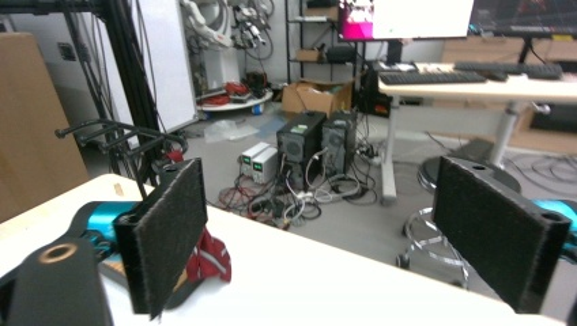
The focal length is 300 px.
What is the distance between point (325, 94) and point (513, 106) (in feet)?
4.265

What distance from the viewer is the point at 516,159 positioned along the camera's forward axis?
6.579ft

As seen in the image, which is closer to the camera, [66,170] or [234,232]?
[234,232]

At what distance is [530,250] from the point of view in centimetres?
6.5

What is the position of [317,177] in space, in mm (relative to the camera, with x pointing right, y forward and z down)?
(182, 1828, 91)

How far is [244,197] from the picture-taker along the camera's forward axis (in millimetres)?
1694

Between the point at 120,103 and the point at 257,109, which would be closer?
the point at 120,103

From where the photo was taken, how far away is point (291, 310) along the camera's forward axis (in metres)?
0.353

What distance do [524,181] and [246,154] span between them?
1694 millimetres

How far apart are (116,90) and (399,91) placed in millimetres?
1416

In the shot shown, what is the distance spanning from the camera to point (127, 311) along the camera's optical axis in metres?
0.358

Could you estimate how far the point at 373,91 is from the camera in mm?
2700

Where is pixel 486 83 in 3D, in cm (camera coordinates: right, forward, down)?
(85.9, 127.2, -34.3)

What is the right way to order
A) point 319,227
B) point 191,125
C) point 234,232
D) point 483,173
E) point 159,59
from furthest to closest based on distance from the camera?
point 191,125, point 159,59, point 319,227, point 234,232, point 483,173

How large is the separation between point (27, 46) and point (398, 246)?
201.5 centimetres

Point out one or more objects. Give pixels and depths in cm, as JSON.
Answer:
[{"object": "cloth", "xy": [208, 258], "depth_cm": 34.1}]

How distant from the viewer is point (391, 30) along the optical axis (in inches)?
57.26

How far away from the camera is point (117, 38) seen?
1164mm
